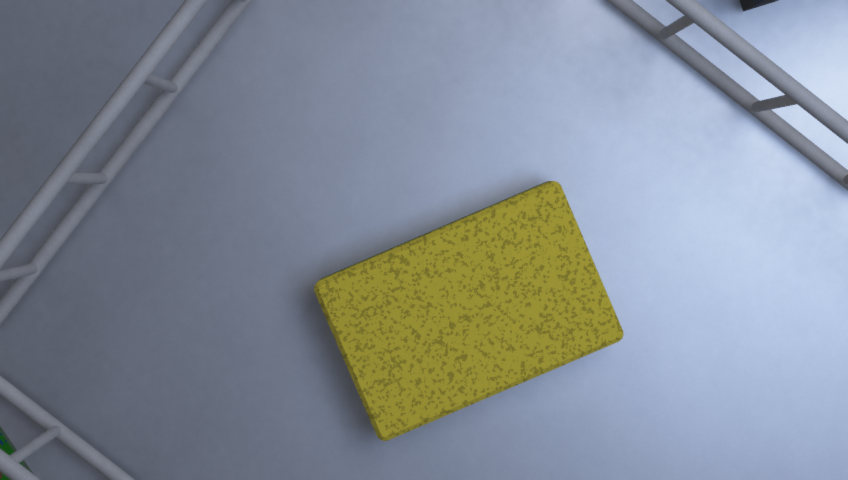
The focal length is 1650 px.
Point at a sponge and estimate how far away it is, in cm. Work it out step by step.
Position in the image: (468, 310)
Opposite edges: (346, 362), (591, 257)
Size in the image = √((591 - 346)² + (362 - 257)²) = 267 px
True size ≈ 11.1 cm
Depth = focal length × true size / size in the image = 1650 × 11.1 / 267 = 68.6 cm
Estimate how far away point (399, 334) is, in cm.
69.0
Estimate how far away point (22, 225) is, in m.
0.617
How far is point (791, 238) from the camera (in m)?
0.713
